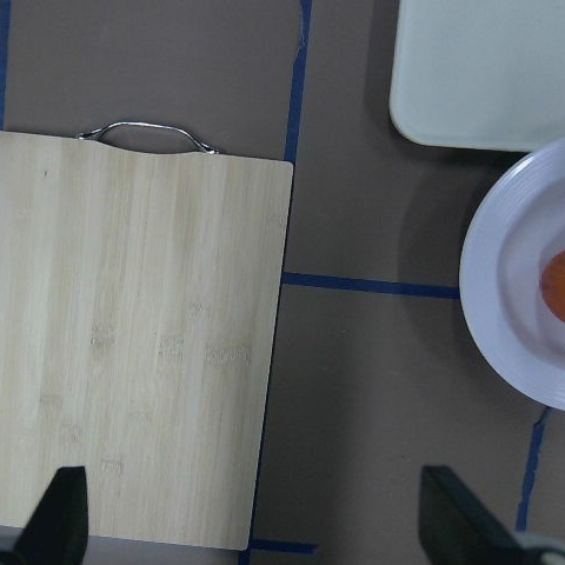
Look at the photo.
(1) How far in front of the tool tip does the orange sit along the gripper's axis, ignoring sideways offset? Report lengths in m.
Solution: 0.283 m.
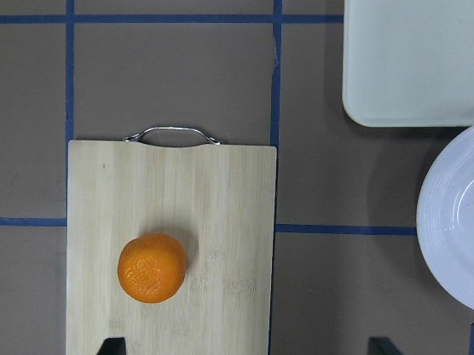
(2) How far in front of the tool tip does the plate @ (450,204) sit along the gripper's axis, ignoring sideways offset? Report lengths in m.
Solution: 0.274 m.
